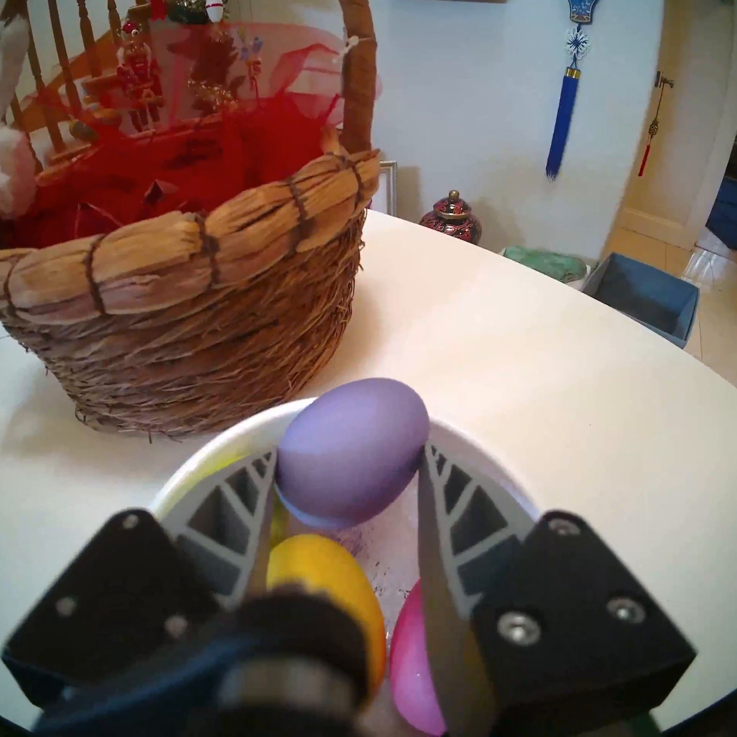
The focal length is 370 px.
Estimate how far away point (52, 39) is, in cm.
86.6
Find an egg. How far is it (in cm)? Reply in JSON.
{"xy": [350, 449], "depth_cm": 10.9}
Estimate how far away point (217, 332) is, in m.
0.155
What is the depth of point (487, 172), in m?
1.267
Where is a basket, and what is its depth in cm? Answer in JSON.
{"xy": [176, 324], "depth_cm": 14.3}
